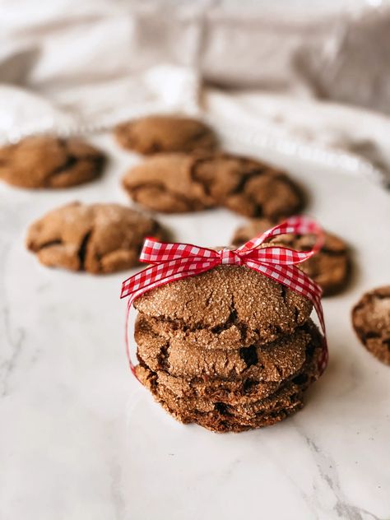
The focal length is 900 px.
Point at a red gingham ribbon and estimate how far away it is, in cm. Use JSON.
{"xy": [243, 256], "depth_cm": 37.7}
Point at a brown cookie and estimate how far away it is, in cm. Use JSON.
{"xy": [243, 383], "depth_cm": 36.7}
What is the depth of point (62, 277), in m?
0.467
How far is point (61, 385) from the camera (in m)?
0.407
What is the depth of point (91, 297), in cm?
45.6
